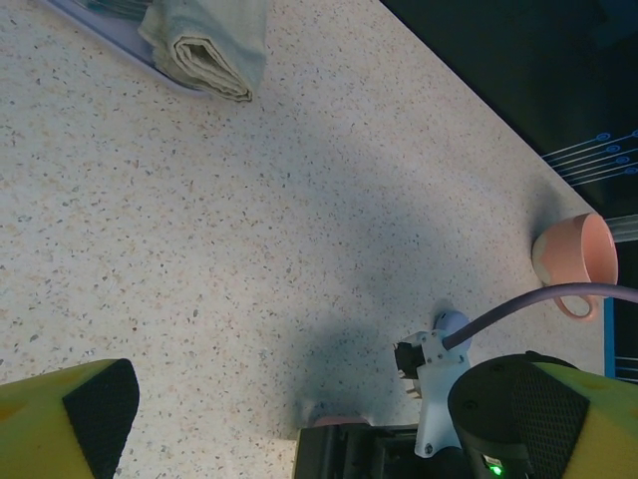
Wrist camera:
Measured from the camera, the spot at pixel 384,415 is 367 mm away.
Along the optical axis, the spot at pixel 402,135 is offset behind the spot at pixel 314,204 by 87 mm.
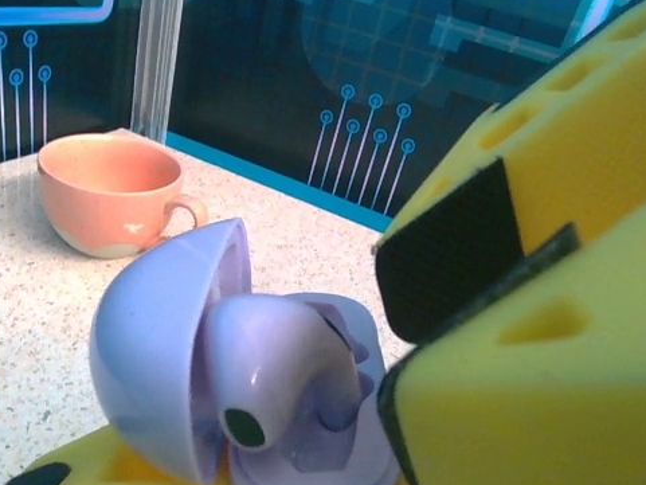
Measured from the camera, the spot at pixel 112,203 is 391 mm away.
